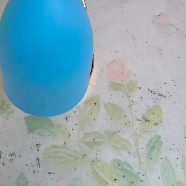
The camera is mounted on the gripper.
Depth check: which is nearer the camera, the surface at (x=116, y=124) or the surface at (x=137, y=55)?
surface at (x=116, y=124)
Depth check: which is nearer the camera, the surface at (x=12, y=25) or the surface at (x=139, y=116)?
surface at (x=12, y=25)
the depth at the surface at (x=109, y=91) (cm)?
40.2
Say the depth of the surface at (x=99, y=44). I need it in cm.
44.4
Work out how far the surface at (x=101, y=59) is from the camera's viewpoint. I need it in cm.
42.9
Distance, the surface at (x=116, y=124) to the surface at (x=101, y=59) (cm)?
11.8
